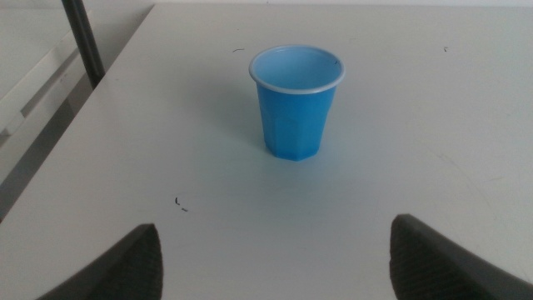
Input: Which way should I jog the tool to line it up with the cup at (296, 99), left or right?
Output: right
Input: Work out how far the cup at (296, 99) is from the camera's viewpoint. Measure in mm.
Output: 269 mm
